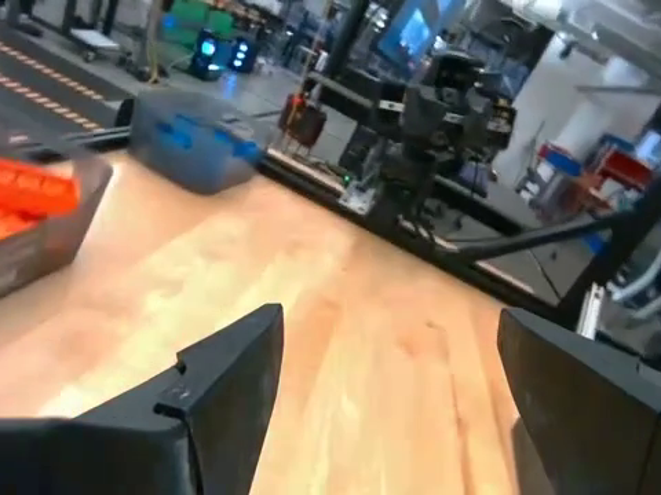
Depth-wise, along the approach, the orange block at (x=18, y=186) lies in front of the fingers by 22.8 centimeters.
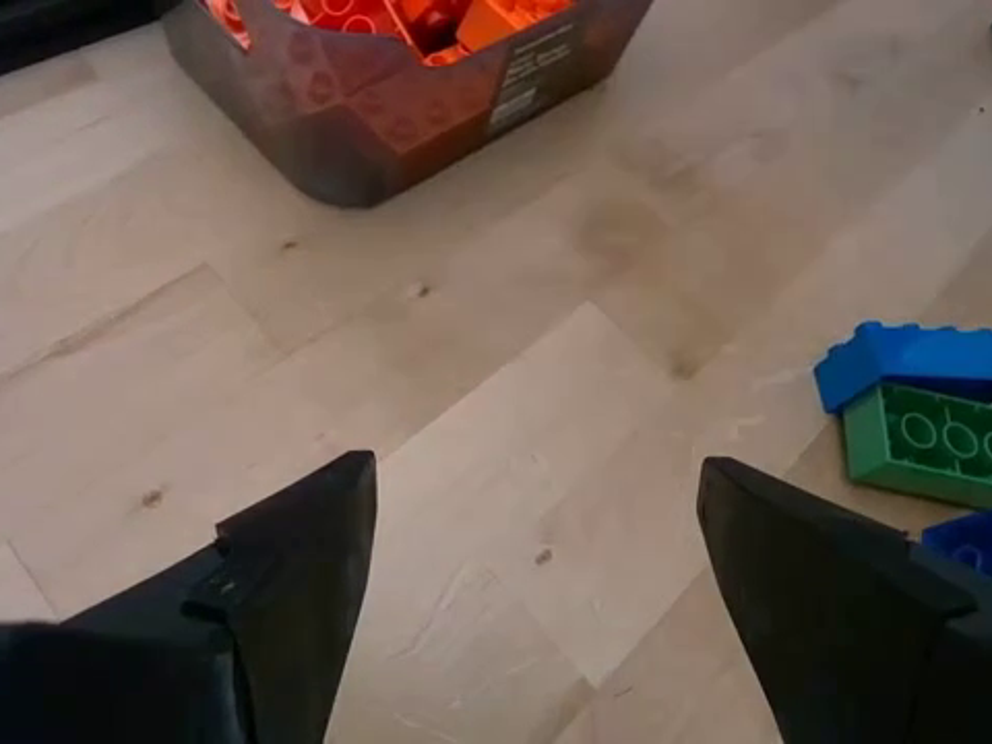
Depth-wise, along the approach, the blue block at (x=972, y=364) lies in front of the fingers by 13.1 centimeters.
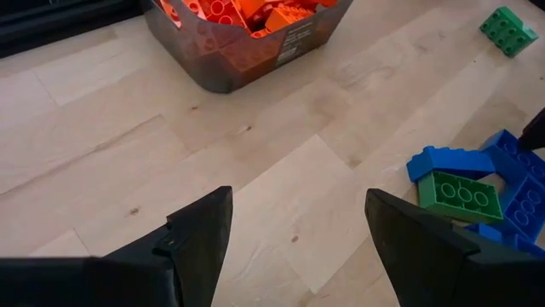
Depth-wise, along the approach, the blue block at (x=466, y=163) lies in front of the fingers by 13.2 centimeters.
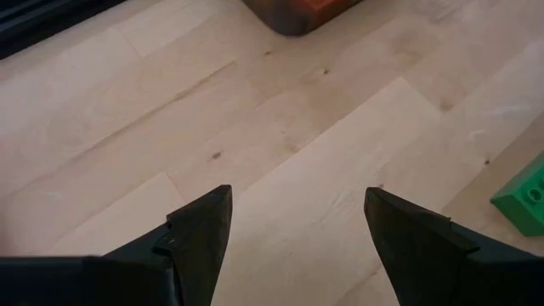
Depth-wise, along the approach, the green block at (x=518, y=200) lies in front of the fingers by 6.1 centimeters.
